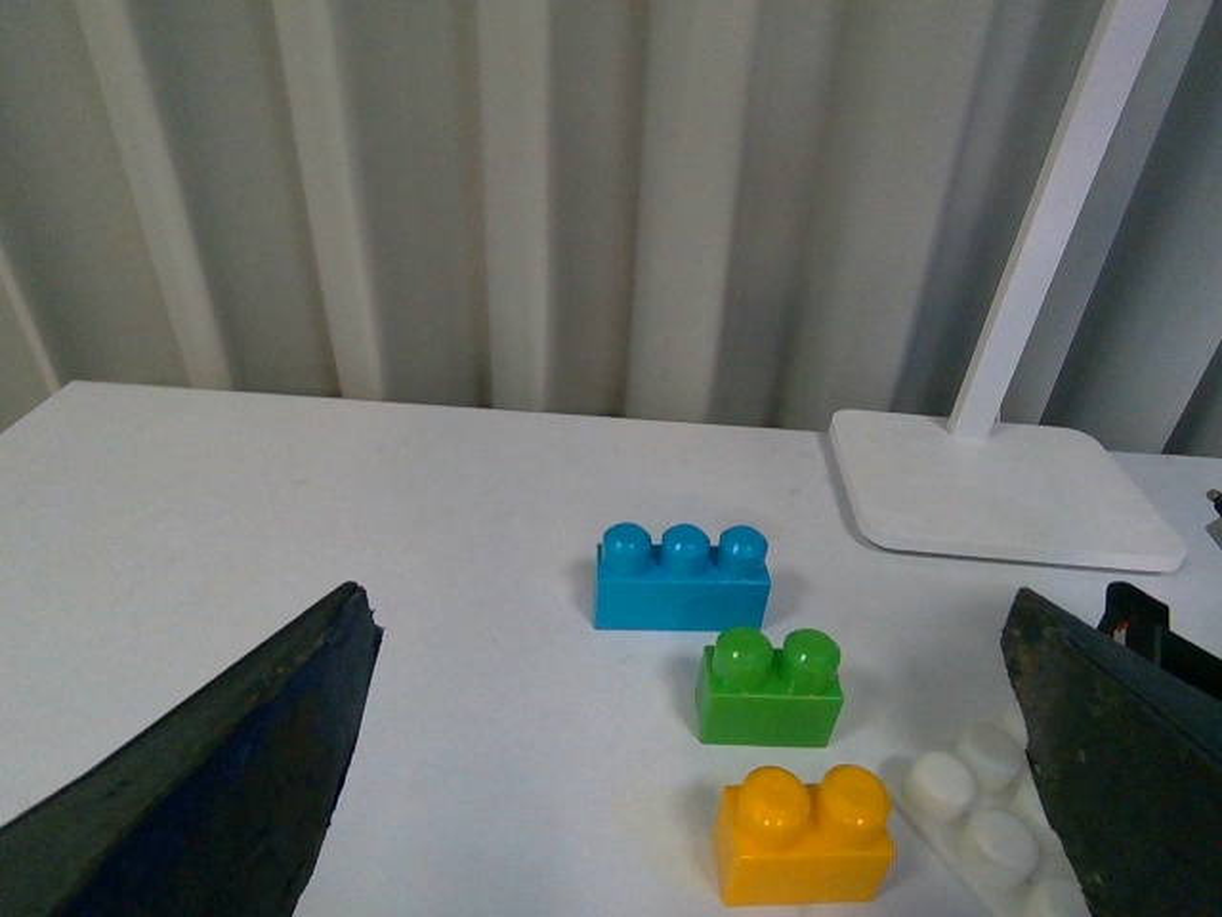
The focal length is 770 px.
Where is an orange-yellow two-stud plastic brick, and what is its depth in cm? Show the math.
Location: (795, 841)
Opposite edges: (714, 837), (886, 831)
Size in the image = sqrt((886 - 714)**2 + (837 - 831)**2) = 172 px
Real size ~ 6.8 cm
Distance from the camera = focal length * real size / size in the image = 770 * 6.8 / 172 = 30.4 cm
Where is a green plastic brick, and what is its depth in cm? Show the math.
Location: (760, 696)
Opposite edges: (697, 684), (840, 689)
Size in the image = sqrt((840 - 697)**2 + (689 - 684)**2) = 143 px
Real size ~ 6.8 cm
Distance from the camera = focal length * real size / size in the image = 770 * 6.8 / 143 = 36.6 cm
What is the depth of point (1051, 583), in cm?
50.7
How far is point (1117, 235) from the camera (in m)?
0.635
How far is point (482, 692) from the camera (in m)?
0.398
